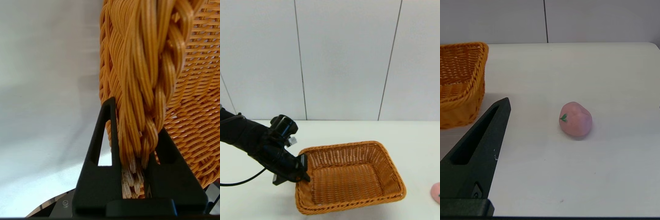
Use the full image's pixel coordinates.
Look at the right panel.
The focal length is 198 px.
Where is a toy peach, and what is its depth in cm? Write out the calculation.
Position in the image: (575, 119)
Endpoints: (560, 113), (591, 127)
Apparent size = √((591 − 560)² + (127 − 113)²) = 34 px
Real size ≈ 5.6 cm
Depth = focal length × real size / apparent size = 198 × 5.6 / 34 = 32.6 cm
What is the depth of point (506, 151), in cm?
31.9
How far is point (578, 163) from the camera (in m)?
0.297
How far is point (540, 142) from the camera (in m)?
0.333
